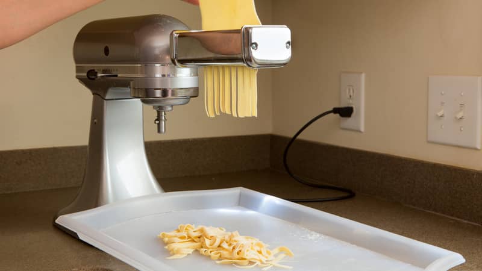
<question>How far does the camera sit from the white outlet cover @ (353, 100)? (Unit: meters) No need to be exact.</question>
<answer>The camera is 1.92 meters from the white outlet cover @ (353, 100).</answer>
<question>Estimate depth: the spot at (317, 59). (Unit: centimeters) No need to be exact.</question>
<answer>Around 202 centimeters.</answer>
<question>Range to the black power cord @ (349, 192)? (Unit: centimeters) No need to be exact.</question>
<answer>About 188 centimeters from the camera.</answer>
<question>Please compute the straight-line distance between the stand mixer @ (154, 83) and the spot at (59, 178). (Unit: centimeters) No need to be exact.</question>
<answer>About 48 centimeters.</answer>
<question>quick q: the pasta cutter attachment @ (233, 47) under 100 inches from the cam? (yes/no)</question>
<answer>Yes.</answer>
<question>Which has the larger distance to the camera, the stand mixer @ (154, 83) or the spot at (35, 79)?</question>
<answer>The spot at (35, 79) is farther.</answer>
